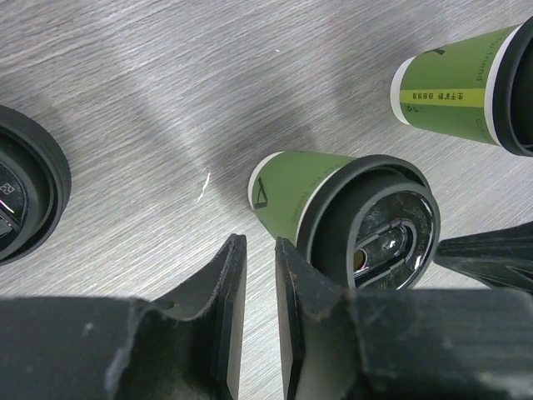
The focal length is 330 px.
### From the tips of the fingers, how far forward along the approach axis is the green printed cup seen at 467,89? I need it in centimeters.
11.1 cm.

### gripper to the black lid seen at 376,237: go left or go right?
Right.

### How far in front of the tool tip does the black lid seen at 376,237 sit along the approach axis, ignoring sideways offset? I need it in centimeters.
0.7 cm.

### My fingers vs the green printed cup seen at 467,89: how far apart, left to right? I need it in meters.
Right: 0.137 m.

